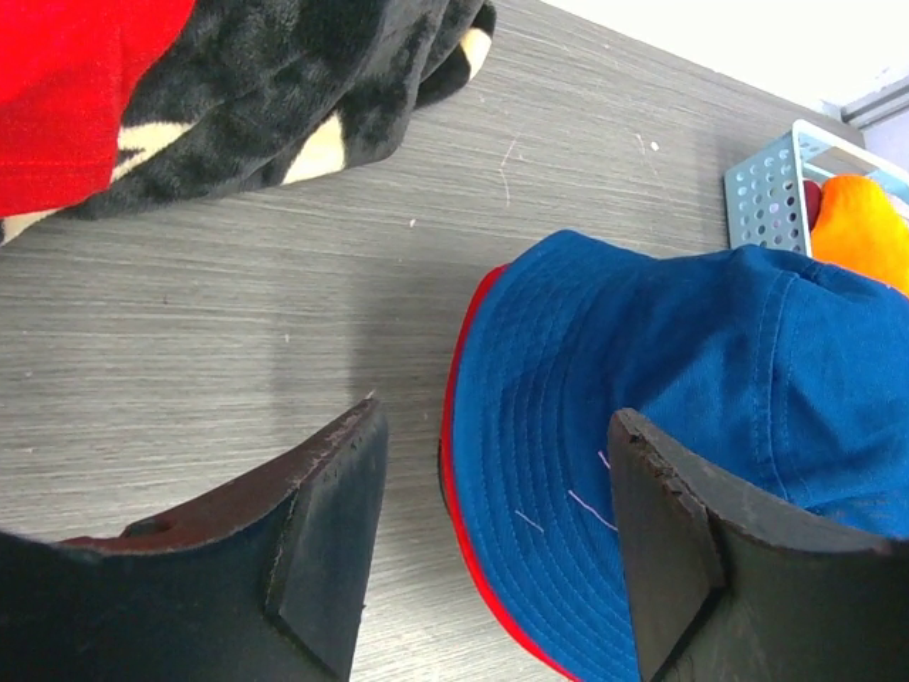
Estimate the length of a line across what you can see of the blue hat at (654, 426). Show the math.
True span ~ 19.7 cm
Opposite edges: (456, 528), (905, 300)
Span in the image = sqrt((905 - 456)**2 + (528 - 300)**2) = 504 px
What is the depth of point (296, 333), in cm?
34.6
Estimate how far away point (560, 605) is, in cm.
25.8
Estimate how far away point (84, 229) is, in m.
0.298
